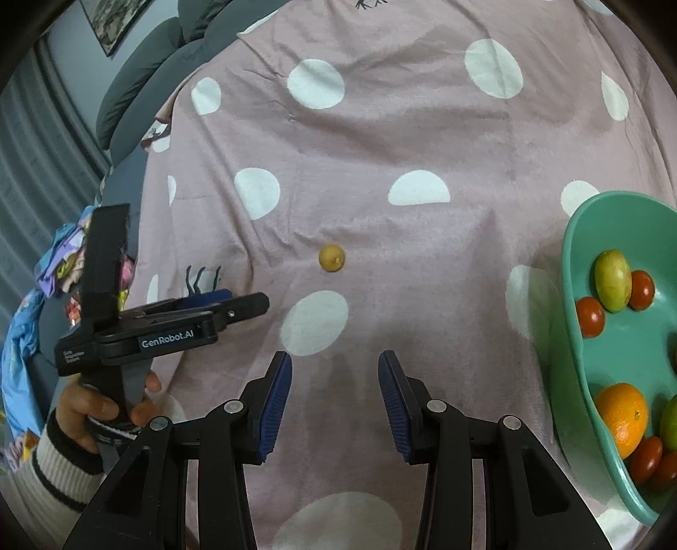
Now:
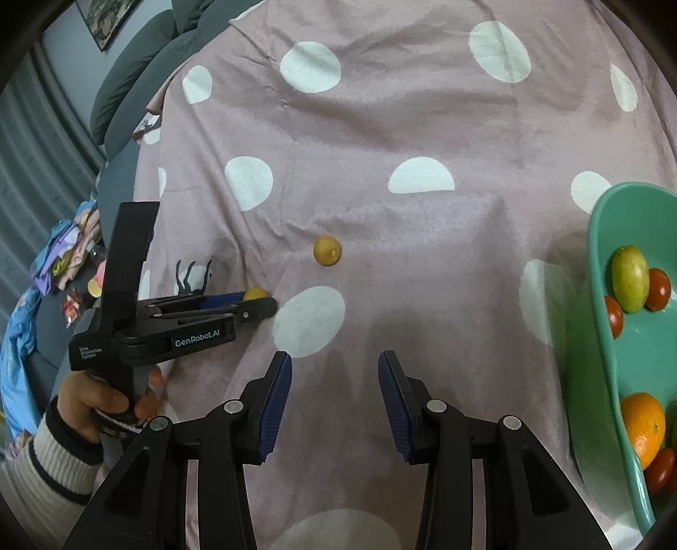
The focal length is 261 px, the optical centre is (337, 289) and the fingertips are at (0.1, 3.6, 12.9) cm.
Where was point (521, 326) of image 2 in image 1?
[507, 325]
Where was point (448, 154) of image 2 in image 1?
[445, 167]
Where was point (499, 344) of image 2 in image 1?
[488, 342]
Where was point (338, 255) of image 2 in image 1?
[341, 262]
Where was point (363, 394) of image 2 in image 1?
[366, 390]
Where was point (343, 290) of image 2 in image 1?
[347, 294]
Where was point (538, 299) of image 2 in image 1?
[522, 301]
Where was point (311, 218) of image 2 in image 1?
[317, 227]
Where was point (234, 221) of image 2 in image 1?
[244, 229]
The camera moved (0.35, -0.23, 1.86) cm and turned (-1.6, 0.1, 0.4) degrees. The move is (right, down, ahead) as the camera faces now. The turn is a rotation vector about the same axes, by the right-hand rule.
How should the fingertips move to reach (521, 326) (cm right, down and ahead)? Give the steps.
Same point in image 1: (507, 325)
Lens distortion: too large to triangulate
Estimated depth ≈ 11.3 cm
Right of the camera ≈ 9.8 cm
Down from the camera ≈ 2.0 cm
From the fingertips = (right, down, depth) − fingertips = (9.8, 2.0, 11.3) − (0.1, 3.6, 12.9) = (9.7, -1.6, -1.6) cm
If I closed now, would that point be between the fingertips? no
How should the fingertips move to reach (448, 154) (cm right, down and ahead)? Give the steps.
Same point in image 1: (445, 167)
Lens distortion: too large to triangulate
Estimated depth ≈ 22.7 cm
Right of the camera ≈ 11.5 cm
Down from the camera ≈ -14.1 cm
From the fingertips = (right, down, depth) − fingertips = (11.5, -14.1, 22.7) − (0.1, 3.6, 12.9) = (11.4, -17.7, 9.8) cm
If I closed now, would that point be between the fingertips? no
